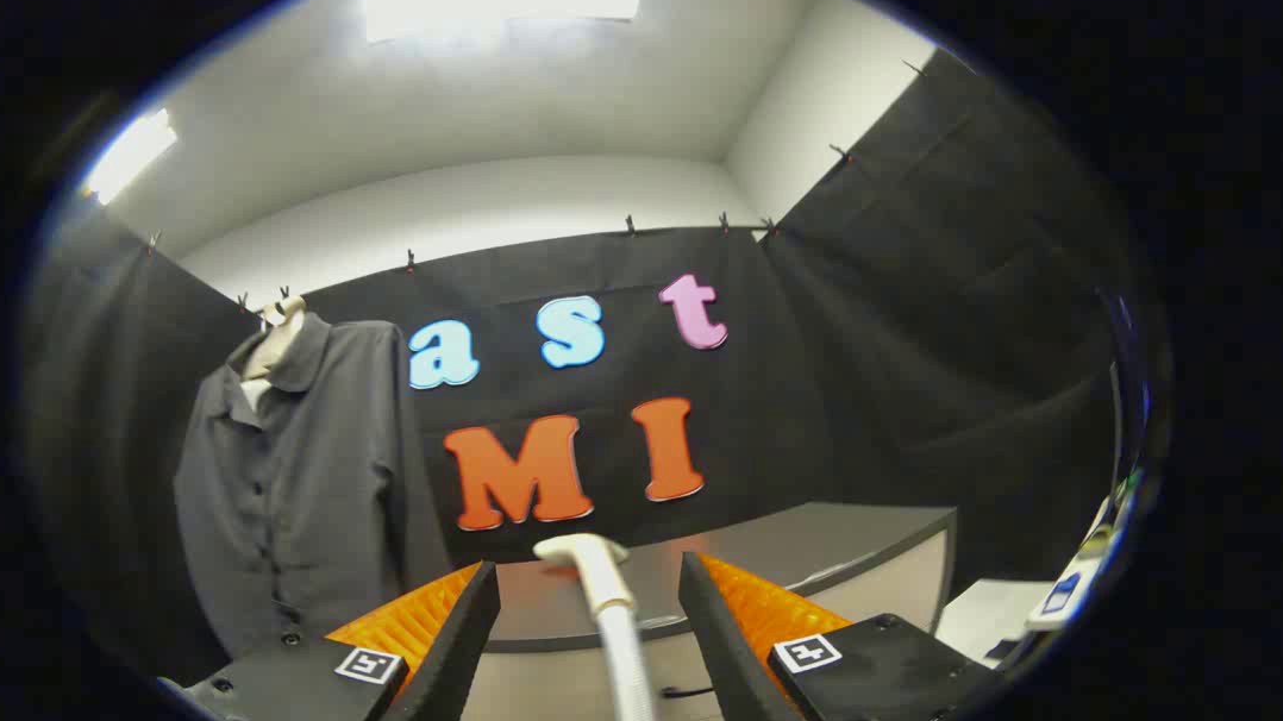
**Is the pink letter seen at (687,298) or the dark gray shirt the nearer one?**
dark gray shirt

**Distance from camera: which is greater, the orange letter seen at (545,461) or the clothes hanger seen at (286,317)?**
orange letter

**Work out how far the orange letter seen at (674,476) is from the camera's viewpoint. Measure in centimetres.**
107

